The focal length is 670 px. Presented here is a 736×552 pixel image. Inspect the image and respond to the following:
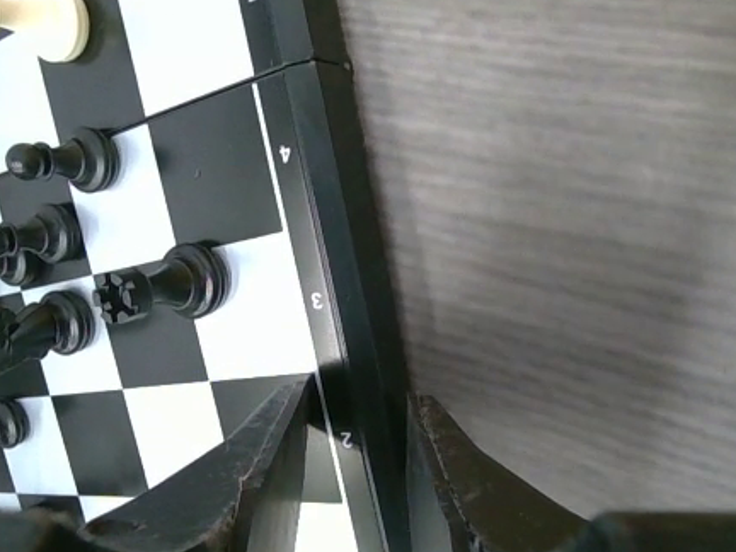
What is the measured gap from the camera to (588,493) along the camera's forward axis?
5.43 inches

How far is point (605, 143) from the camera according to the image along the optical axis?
0.13m

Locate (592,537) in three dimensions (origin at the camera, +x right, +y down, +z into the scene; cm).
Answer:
(1.3, 1.5, 3.6)

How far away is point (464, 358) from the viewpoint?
147mm

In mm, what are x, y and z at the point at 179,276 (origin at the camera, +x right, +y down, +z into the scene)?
(-42, 0, 150)

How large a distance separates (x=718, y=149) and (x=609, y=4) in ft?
0.11

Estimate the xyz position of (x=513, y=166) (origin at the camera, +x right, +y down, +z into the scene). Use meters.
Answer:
(0.029, -0.022, 0.136)

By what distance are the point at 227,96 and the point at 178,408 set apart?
0.08 metres

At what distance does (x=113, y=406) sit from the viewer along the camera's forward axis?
0.18 metres

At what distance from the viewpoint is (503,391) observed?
144 mm

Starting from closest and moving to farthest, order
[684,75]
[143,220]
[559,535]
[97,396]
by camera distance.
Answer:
[559,535] → [684,75] → [143,220] → [97,396]

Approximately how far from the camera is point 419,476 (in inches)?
4.01

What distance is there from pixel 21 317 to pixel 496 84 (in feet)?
0.44

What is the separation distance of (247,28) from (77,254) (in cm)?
7.7

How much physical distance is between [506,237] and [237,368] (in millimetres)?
69

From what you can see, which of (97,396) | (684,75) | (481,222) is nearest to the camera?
(684,75)

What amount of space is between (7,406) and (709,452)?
19.2 cm

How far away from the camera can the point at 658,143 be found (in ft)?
0.41

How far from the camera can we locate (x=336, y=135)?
140 millimetres

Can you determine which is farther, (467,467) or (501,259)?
(501,259)

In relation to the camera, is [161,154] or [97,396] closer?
[161,154]

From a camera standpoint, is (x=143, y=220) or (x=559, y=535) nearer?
(x=559, y=535)

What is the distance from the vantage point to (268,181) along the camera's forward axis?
0.14m
